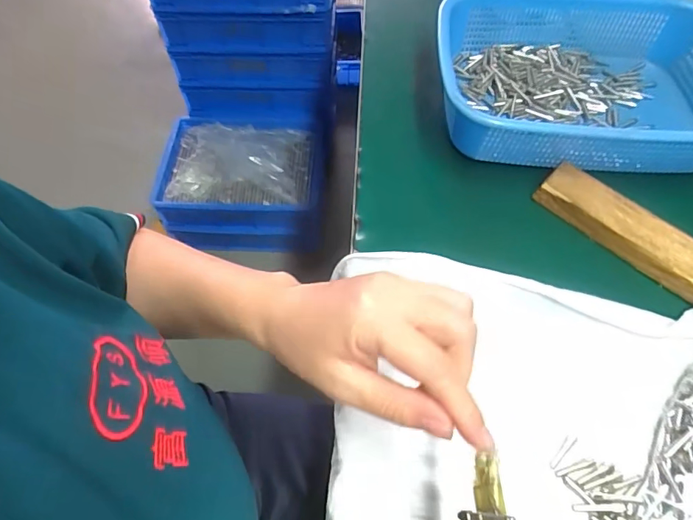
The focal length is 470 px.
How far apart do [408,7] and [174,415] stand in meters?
0.56

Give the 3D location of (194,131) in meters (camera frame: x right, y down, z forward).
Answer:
(-0.411, -0.347, 1.212)

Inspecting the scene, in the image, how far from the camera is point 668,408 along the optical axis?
357mm

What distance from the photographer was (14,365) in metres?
0.18

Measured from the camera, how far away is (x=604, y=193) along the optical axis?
1.385 ft

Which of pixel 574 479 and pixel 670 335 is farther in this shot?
pixel 670 335

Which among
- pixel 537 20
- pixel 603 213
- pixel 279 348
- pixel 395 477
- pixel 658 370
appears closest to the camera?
pixel 279 348

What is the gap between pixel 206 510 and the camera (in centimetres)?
22.2

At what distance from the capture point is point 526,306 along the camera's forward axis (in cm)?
39.0

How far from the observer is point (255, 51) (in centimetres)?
105.5

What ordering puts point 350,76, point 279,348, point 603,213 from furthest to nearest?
point 350,76, point 603,213, point 279,348

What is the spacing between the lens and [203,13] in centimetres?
98.1

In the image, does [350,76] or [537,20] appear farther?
[350,76]

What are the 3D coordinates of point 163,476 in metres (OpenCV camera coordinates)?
(-0.082, 0.095, 0.212)

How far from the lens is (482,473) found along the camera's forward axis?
25.3 cm

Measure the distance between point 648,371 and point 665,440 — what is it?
49 mm

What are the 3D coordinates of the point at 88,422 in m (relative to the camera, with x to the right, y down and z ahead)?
(-0.108, 0.067, 0.195)

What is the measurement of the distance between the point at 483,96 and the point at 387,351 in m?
0.38

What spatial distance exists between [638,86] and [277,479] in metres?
0.54

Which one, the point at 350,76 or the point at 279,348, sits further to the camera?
the point at 350,76

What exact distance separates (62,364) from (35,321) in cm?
2.1

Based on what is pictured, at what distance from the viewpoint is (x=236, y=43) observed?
3.414 feet

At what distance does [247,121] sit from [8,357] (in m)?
1.12
